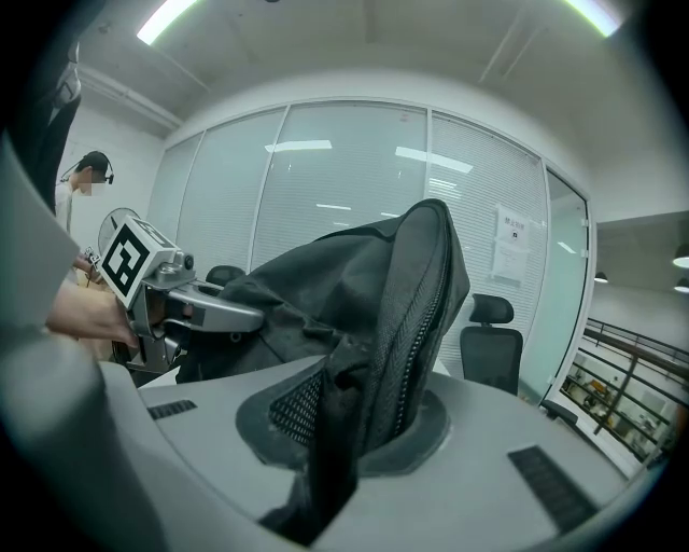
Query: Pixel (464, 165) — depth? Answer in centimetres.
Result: Maybe 81.6 cm.
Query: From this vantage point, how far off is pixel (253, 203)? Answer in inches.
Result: About 40.0 in.
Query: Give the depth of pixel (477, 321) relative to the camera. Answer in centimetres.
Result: Close to 75.6 cm.
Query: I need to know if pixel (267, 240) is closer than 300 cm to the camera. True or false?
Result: True
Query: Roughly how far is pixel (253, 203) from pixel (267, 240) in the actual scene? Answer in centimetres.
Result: It's about 31.3 cm.
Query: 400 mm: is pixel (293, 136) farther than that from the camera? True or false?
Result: True
